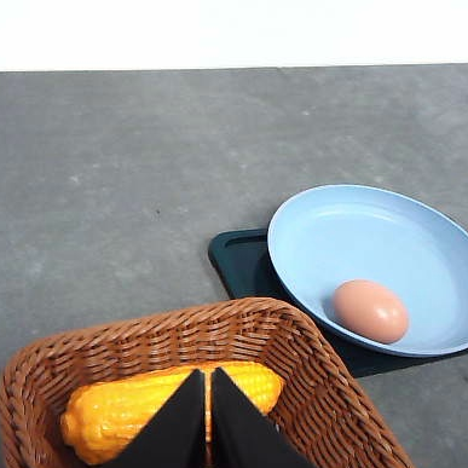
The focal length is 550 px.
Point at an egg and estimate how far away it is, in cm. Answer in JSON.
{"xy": [367, 307], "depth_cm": 42.4}
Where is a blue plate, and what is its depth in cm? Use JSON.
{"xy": [333, 235], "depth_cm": 53.4}
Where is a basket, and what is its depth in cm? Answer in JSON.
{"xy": [329, 420], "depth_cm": 33.4}
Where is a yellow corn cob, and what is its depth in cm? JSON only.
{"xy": [107, 412], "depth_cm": 29.3}
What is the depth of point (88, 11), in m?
0.663
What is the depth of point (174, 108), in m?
0.681
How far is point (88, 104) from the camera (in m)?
0.654
